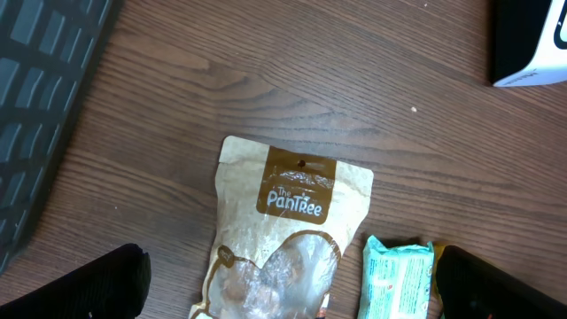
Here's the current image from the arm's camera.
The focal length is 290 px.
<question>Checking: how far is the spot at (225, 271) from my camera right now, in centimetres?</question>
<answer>26.9 centimetres</answer>
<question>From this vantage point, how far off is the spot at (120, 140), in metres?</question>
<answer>0.274 metres</answer>
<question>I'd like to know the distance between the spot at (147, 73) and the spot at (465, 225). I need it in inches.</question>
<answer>14.9 inches</answer>
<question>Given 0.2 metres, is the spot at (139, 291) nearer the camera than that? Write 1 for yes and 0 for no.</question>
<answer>1</answer>
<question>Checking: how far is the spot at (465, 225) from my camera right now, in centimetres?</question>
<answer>32.8 centimetres</answer>
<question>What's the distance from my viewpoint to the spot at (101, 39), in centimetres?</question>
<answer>24.0 centimetres</answer>
